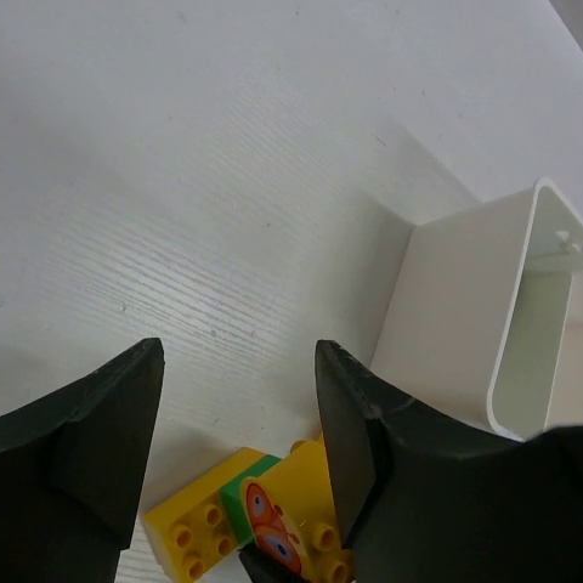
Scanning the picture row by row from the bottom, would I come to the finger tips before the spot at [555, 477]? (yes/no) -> no
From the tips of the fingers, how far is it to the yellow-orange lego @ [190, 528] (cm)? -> 10.2
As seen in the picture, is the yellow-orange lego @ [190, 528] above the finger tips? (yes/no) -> no
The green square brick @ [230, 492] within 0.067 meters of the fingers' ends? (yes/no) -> no
